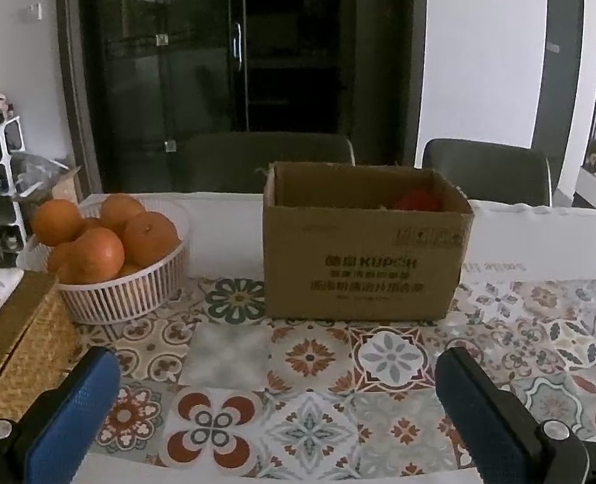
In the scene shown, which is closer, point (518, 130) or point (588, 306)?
point (588, 306)

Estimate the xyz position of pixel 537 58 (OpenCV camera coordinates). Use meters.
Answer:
(1.074, -0.806, 1.310)

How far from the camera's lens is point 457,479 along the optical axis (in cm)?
27.5

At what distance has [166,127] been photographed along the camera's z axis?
1.63 metres

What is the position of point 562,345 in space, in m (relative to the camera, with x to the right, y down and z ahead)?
(0.356, 0.137, 0.408)

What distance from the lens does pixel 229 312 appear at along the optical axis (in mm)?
474

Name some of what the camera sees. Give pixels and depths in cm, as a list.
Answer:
- open cardboard box (362, 254): 40.6 cm
- woven box (2, 360): 25.8 cm

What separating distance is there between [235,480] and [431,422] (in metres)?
0.20

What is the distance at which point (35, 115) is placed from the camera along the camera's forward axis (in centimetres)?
145.2

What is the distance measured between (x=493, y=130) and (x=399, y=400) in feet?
5.02

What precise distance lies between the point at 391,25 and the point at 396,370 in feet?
5.14

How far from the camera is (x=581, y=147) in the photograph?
2.31 m

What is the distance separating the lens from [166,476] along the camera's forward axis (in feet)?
0.91

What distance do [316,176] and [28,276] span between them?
1.279ft

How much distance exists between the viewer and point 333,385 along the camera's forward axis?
37.7 centimetres

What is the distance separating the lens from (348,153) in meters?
0.78

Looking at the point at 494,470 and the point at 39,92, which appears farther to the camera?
the point at 39,92

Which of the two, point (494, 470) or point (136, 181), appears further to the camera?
point (136, 181)
